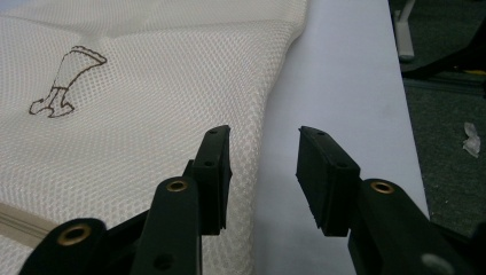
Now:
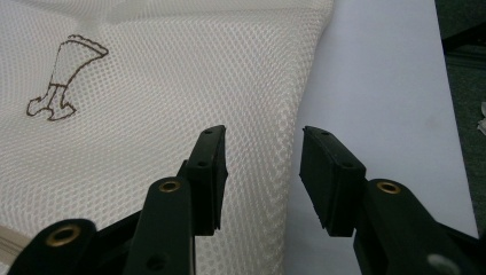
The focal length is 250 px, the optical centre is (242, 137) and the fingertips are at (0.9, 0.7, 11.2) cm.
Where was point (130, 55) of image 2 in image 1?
[126, 63]
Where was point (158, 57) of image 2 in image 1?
[151, 64]
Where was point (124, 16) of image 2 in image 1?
[122, 31]
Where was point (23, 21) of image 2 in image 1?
[33, 36]
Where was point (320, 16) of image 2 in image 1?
[289, 26]
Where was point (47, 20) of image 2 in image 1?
[54, 35]
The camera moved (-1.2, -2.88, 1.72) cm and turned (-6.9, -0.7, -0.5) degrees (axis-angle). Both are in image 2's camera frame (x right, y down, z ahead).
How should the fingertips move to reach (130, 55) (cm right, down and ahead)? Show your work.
In image 1: (126, 63)
Lens distortion: small
With the camera's turn undone = (126, 63) rotated by (6.9, 0.7, 0.5) degrees = (125, 28)
Disparity in y = 28 − 55 = -27 px
Pixels from centre = 28 − 137 = -109 px
Depth = (focal length × move down − pixels from centre × move ahead) / disparity = (250 × (-2.88) − (-109) × 1.72) / (-27) = (-720 − (-187.48)) / (-27) = -532.52 / (-27) = 19.7 cm
Right of the camera = (x − centre x) × depth / focal length = (130 − 242) × 19.7 / 250 = -8.8 cm
Down from the camera = (y − centre y) × depth / focal length = (55 − 137) × 19.7 / 250 = -6.5 cm
Offset = (right, down, depth) − fingertips = (-8.8, -6.5, 19.7) − (0.9, 0.7, 11.2) = (-9.7, -7.2, 8.5) cm
Would the fingertips close on that exact spot? no
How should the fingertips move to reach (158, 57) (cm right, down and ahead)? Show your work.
In image 1: (151, 64)
Lens distortion: small
With the camera's turn undone = (151, 64) rotated by (6.9, 0.7, 0.5) degrees = (151, 30)
Disparity in y = 30 − 57 = -27 px
Pixels from centre = 30 − 137 = -107 px
Depth = (focal length × move down − pixels from centre × move ahead) / disparity = (250 × (-2.88) − (-107) × 1.72) / (-27) = (-720 − (-184.04)) / (-27) = -535.96 / (-27) = 19.9 cm
Right of the camera = (x − centre x) × depth / focal length = (158 − 242) × 19.9 / 250 = -6.7 cm
Down from the camera = (y − centre y) × depth / focal length = (57 − 137) × 19.9 / 250 = -6.4 cm
Offset = (right, down, depth) − fingertips = (-6.7, -6.4, 19.9) − (0.9, 0.7, 11.2) = (-7.6, -7.1, 8.7) cm
Would the fingertips close on that exact spot? no
